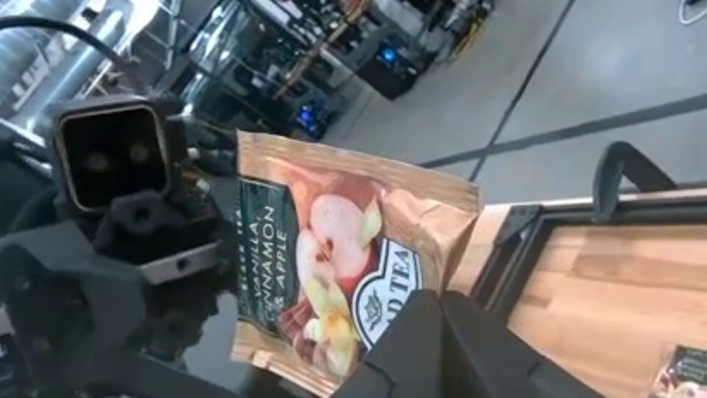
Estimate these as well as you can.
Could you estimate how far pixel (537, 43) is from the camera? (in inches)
135.7 in
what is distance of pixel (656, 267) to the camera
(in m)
0.505 m
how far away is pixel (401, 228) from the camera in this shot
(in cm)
11.2 cm
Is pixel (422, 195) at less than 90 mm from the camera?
No
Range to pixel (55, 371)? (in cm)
21.5 cm
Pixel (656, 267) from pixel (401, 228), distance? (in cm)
48.3 cm
